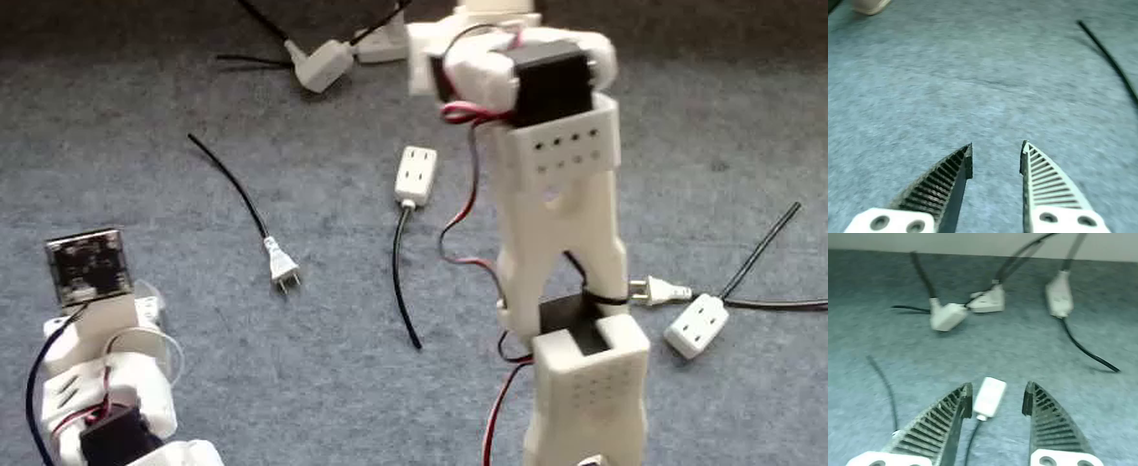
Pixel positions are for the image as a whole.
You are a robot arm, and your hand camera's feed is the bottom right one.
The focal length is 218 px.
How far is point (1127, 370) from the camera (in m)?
0.307
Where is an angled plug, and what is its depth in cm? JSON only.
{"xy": [947, 316], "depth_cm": 34.1}
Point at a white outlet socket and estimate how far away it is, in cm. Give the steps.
Location: (991, 397)
Edges: (979, 419), (997, 379)
Apparent size = sqrt((997 - 979)**2 + (419 - 379)**2) = 44 px
Physical size ~ 6.1 cm
Depth = focal length * physical size / apparent size = 218 * 6.1 / 44 = 30.2 cm
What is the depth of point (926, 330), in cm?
37.4
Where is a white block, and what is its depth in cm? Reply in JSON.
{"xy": [988, 303], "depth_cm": 35.4}
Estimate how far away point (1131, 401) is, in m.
0.293
